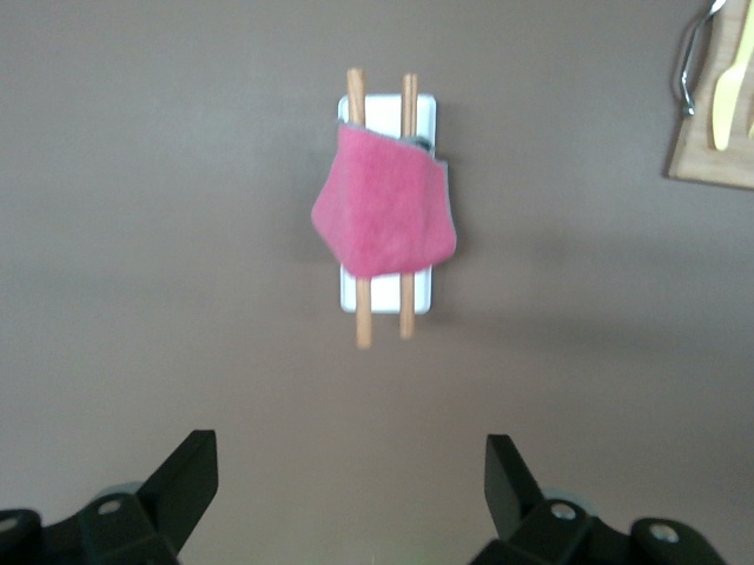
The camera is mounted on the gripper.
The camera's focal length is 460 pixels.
width of the magenta-pink cloth - 5 inches
